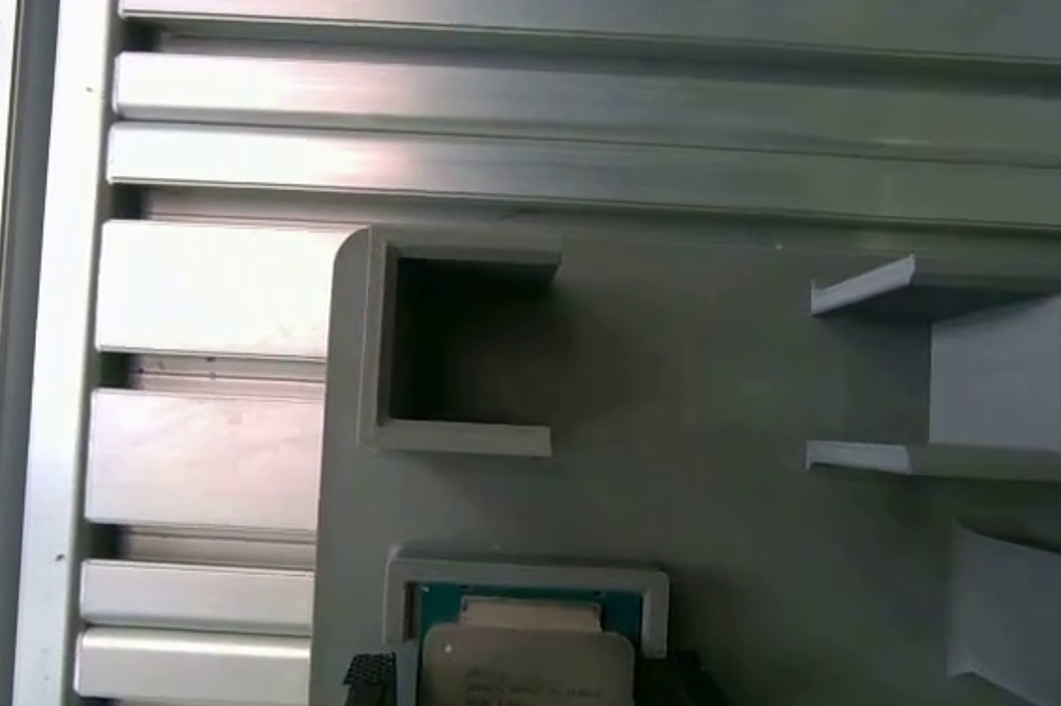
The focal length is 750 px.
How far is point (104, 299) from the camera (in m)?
0.175
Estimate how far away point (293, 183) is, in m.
0.176
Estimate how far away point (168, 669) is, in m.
0.173
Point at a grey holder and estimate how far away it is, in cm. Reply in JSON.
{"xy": [1005, 333], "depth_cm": 14.4}
